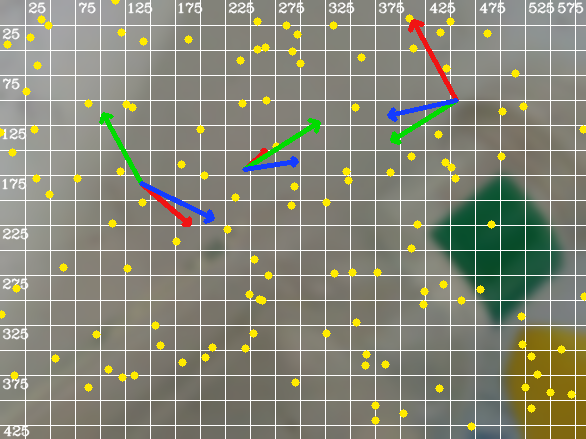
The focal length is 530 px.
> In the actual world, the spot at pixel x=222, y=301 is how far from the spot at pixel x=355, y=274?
The spot at pixel x=355, y=274 lies at a distance from the spot at pixel x=222, y=301 of about 2.5 cm.
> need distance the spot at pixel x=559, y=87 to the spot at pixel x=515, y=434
From the spot at pixel x=559, y=87 to the spot at pixel x=515, y=434 it is 9.5 cm.
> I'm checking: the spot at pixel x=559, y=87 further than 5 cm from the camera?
yep
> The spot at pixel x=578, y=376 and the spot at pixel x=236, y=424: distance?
Measured point to point, the spot at pixel x=578, y=376 and the spot at pixel x=236, y=424 are 5.1 cm apart.
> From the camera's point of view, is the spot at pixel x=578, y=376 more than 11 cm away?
nope
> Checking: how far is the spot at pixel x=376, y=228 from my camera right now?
In camera coordinates, the spot at pixel x=376, y=228 has a depth of 10.5 cm.
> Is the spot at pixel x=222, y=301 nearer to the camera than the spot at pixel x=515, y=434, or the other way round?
Between the spot at pixel x=515, y=434 and the spot at pixel x=222, y=301, the one more in the foreground is the spot at pixel x=222, y=301.
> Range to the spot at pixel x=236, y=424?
From where the picture was taken, the spot at pixel x=236, y=424 is about 8.7 cm away.
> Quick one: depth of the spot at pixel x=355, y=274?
The spot at pixel x=355, y=274 appears at a camera distance of 10.0 cm.
